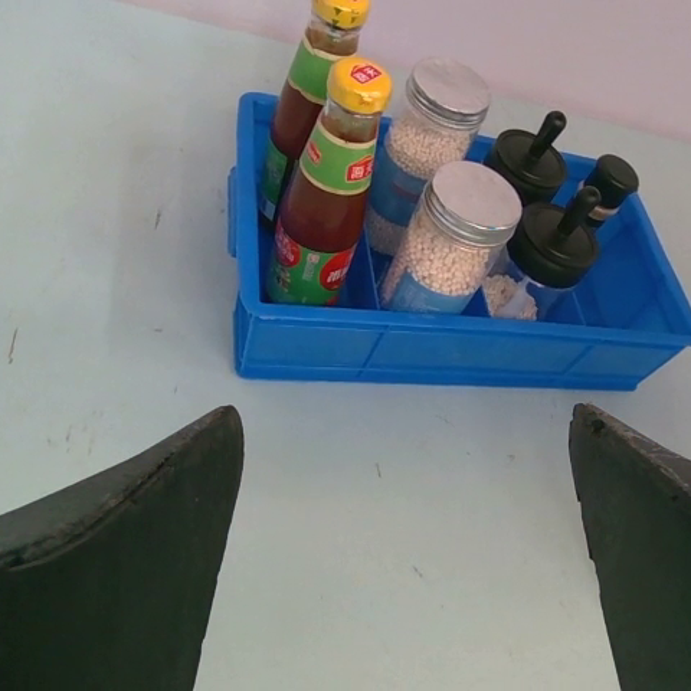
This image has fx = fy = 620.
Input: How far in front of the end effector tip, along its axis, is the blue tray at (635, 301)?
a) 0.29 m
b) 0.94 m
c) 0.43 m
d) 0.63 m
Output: a
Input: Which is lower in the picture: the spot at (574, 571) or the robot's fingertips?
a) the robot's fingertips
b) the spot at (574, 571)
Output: b
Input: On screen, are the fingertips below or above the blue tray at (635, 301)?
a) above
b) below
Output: b
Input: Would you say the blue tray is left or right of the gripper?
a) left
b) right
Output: b
